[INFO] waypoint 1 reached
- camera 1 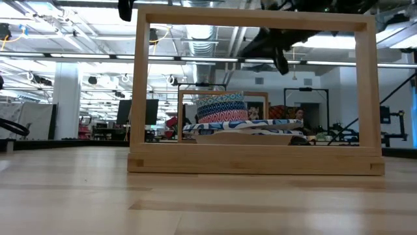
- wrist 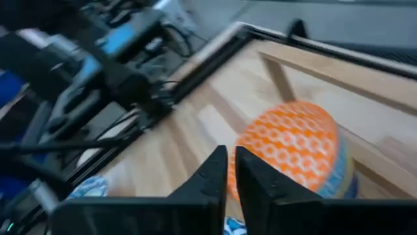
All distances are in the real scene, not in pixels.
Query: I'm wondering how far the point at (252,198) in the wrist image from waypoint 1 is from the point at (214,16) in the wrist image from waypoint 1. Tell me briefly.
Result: Best guess: 3.84 m.
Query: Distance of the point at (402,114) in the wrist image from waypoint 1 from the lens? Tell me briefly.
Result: 0.29 m or so.
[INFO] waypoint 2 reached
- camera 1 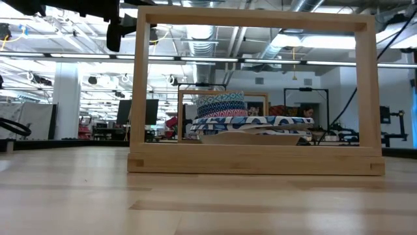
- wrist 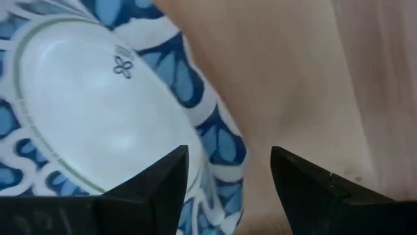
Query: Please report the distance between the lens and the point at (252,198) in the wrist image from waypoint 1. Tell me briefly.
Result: It's about 0.07 m away.
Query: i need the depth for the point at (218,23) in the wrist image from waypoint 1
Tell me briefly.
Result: About 3.20 m.
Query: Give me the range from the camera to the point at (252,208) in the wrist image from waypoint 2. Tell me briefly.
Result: That's 0.15 m.
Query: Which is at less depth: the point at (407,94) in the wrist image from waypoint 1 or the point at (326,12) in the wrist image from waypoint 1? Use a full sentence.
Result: That's the point at (407,94) in the wrist image from waypoint 1.
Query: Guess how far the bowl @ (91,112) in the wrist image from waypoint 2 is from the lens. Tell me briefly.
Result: It's roughly 0.14 m from the lens.
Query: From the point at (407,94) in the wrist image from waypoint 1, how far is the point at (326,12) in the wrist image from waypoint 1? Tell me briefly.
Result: Just about 2.32 m.
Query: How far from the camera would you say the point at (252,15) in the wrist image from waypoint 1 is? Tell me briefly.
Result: It's 2.79 m away.
